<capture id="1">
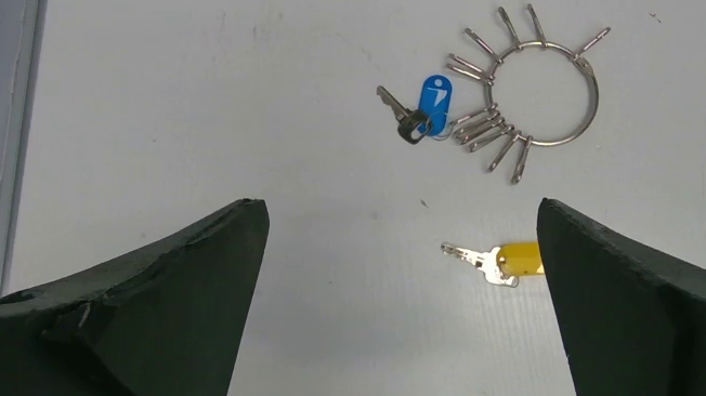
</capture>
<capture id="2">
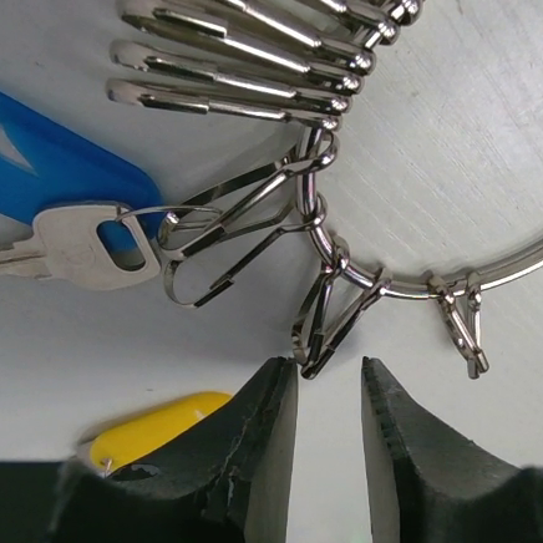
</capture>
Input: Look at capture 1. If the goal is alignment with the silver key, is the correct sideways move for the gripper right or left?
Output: Right
